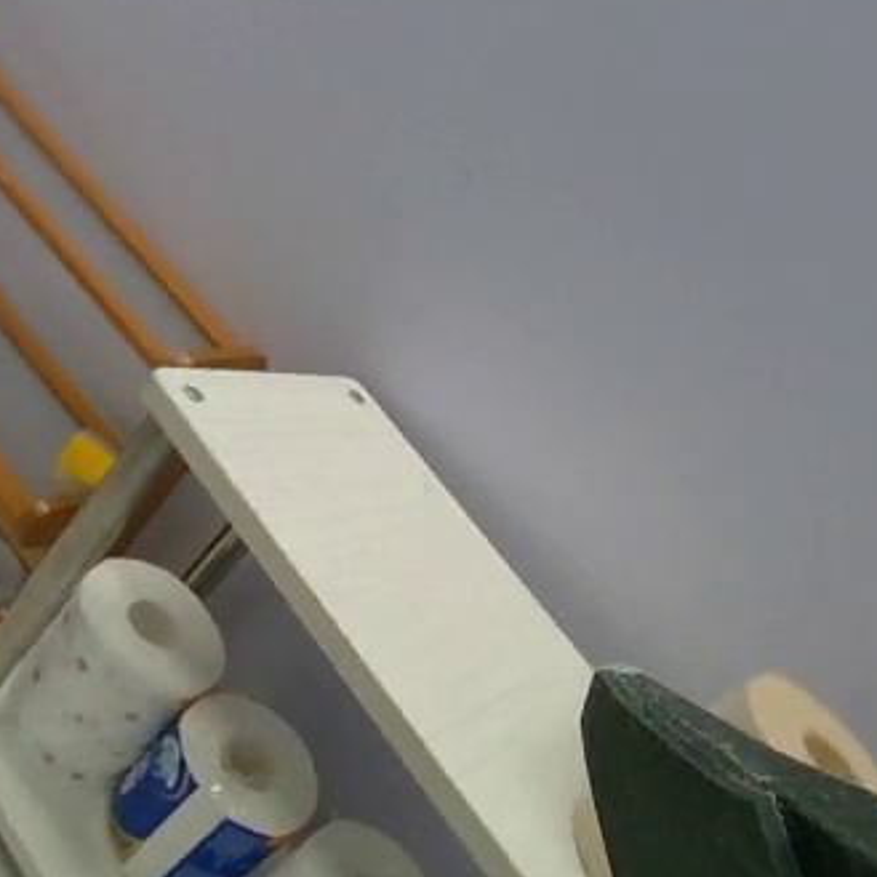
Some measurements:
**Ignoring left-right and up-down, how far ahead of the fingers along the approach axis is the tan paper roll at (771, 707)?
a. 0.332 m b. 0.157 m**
b.

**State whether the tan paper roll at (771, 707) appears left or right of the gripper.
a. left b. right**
b.

